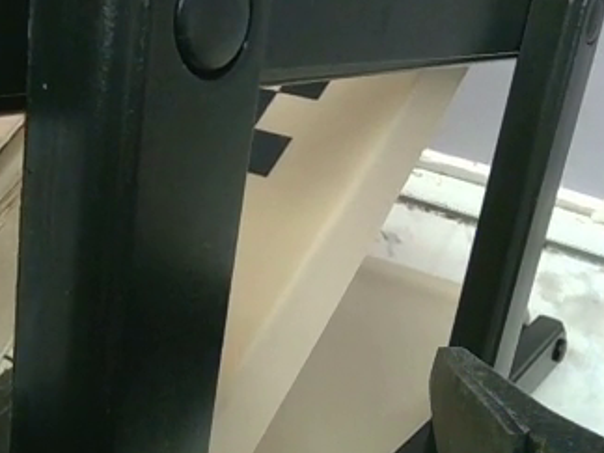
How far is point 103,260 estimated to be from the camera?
0.247ft

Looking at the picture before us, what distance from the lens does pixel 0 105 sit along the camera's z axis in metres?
0.076

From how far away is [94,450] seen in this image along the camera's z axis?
0.264 feet

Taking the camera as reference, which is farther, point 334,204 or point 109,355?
point 334,204

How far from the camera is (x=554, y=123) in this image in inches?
5.99

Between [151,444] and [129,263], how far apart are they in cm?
2.2

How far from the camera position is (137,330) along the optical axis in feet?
0.261

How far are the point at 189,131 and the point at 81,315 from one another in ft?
0.067

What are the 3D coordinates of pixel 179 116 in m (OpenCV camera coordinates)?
(-0.012, -0.010, 0.077)

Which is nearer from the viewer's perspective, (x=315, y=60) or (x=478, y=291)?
(x=315, y=60)

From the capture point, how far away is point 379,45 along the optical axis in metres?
0.113

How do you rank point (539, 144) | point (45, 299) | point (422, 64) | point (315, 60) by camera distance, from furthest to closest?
point (539, 144)
point (422, 64)
point (315, 60)
point (45, 299)

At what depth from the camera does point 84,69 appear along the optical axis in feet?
0.233

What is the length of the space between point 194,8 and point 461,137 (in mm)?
383

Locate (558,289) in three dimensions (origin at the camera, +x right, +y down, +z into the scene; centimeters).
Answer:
(12.6, 3.2, 40.0)

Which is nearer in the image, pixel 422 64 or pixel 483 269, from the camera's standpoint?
pixel 422 64

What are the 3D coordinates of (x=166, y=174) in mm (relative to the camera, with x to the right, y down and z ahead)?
(-13, -5, 77)

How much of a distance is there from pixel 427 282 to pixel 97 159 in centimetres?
33.8

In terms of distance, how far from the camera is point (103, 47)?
0.230 feet

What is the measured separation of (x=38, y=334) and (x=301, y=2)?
1.91 inches

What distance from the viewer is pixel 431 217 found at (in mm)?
446

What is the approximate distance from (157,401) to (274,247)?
74 mm

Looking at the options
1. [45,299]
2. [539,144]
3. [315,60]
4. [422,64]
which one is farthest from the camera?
[539,144]
